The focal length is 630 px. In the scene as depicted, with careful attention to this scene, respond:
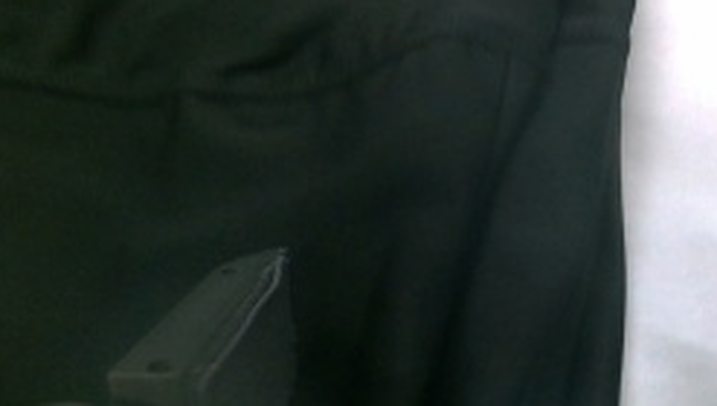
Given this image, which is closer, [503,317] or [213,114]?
[503,317]

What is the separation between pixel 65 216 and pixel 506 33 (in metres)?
0.119

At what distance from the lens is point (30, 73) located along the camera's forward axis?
0.190m

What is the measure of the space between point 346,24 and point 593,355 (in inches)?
4.27

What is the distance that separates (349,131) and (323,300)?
0.043 meters

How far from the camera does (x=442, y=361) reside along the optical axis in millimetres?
132

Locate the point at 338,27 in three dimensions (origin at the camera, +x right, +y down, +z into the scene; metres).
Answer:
(-0.005, -0.047, 0.176)

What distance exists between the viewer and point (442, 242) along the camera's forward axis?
13.9cm

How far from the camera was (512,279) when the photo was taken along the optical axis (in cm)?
12.6

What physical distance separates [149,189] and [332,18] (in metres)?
0.066

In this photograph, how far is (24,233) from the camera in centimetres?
16.4

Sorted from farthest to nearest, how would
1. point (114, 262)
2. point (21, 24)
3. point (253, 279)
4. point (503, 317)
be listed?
point (21, 24), point (114, 262), point (503, 317), point (253, 279)

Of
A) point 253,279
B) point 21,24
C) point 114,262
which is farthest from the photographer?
point 21,24

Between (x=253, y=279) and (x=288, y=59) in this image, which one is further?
(x=288, y=59)

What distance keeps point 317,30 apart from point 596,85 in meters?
0.076

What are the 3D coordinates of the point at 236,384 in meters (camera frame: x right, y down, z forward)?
(-0.014, 0.022, 0.076)

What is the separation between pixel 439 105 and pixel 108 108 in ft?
0.288

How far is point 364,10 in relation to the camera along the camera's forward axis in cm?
17.7

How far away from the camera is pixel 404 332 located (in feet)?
0.446

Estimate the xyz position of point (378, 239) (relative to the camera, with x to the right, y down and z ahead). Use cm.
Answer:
(0.5, 0.8, 14.3)

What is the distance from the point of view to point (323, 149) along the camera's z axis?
15.8cm

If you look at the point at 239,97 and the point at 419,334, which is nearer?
the point at 419,334

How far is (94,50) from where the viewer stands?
0.190 m
